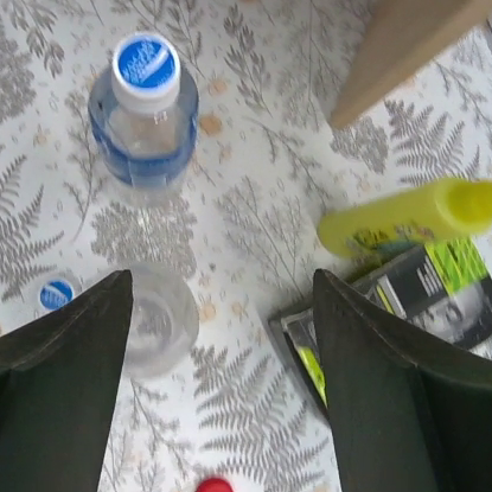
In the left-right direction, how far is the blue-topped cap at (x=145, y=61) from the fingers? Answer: To be in line with the blue-topped cap at (x=145, y=61), the fingertips should slide 34mm left.
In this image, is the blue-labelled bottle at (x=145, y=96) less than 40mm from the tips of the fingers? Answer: No.
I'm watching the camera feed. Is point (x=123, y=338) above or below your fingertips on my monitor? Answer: Point (x=123, y=338) appears below the fingertips in the photo.
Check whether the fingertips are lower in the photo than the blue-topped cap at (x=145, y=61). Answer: Yes.
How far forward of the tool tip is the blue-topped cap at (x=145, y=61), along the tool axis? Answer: The remaining forward travel before the fingers are even with the blue-topped cap at (x=145, y=61) is 99mm.
